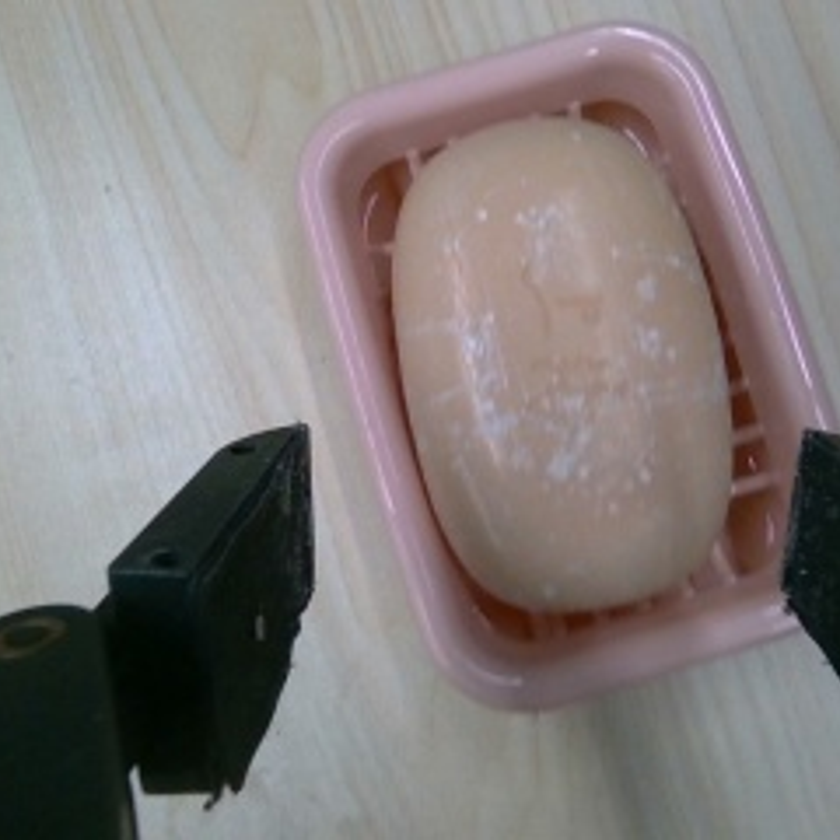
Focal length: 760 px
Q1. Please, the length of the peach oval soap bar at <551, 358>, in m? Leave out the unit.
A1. 0.089

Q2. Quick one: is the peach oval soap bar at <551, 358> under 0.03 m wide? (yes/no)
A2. no

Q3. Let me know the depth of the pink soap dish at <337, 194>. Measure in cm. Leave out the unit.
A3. 14.2

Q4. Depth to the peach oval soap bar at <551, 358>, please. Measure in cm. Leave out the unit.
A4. 12.7

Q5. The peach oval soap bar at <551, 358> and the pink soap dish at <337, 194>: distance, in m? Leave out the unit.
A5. 0.052

